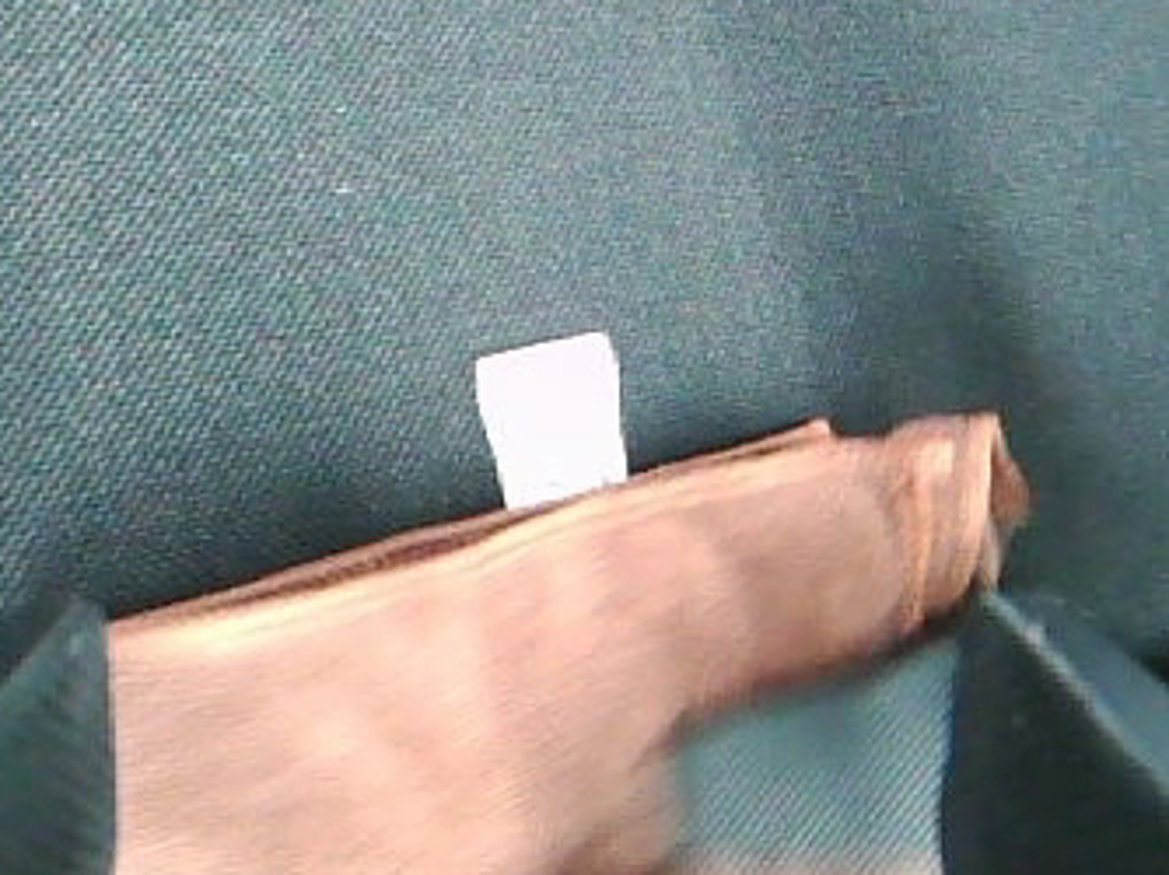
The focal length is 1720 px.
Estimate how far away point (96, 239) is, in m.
0.276
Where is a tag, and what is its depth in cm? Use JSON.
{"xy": [547, 397], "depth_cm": 30.9}
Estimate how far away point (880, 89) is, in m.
0.373
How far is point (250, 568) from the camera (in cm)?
27.5
